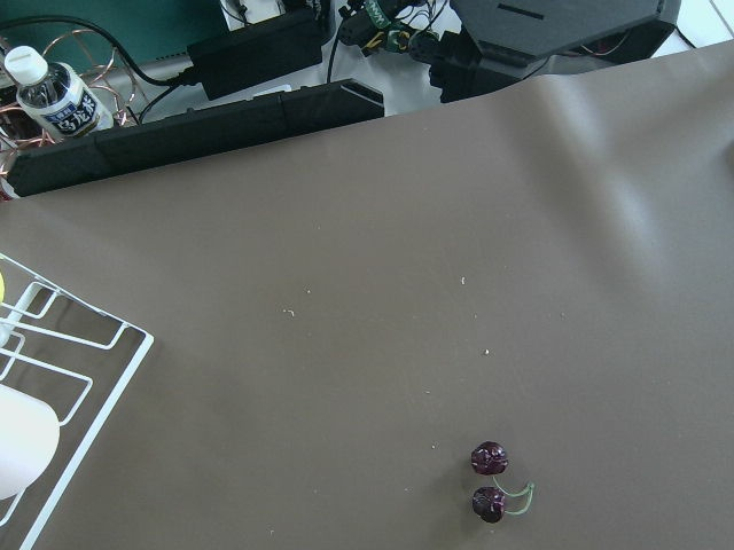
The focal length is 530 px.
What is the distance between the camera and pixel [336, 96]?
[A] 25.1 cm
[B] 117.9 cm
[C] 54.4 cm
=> [C]
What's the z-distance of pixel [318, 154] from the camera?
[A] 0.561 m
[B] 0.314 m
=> [A]
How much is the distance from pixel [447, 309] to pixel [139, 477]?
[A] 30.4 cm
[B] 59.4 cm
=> [A]
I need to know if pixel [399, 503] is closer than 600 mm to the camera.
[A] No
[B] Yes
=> [B]
